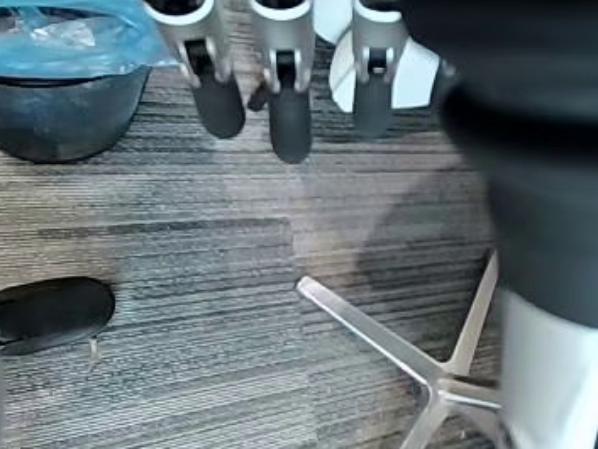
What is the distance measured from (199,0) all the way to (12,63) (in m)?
0.243

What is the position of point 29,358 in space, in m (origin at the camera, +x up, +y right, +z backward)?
(-0.133, -0.263, -0.528)

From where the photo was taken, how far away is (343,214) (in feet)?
2.198

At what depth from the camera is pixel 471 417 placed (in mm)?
652

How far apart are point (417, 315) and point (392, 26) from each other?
0.595 meters

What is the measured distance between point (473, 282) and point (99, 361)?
49.5 cm

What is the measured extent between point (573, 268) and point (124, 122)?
54.7cm

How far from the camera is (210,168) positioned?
2.041 ft

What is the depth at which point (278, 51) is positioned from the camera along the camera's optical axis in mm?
136

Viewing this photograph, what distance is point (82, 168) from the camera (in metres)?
0.572

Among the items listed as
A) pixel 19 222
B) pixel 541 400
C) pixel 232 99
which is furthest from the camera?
pixel 19 222

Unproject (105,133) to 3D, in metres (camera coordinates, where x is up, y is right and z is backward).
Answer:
(0.089, -0.189, -0.528)

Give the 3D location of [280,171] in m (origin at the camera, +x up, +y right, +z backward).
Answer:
(0.066, -0.022, -0.653)

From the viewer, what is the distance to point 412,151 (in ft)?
2.384

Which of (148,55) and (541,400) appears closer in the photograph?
(541,400)

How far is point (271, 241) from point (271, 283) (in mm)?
52

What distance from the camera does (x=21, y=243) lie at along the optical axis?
540mm

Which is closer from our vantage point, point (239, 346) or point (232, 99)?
point (232, 99)

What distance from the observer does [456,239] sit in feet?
2.380

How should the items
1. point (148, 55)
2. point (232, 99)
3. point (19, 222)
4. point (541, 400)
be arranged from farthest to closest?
point (19, 222)
point (148, 55)
point (232, 99)
point (541, 400)

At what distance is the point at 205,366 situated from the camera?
1.911ft

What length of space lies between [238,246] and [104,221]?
146 millimetres
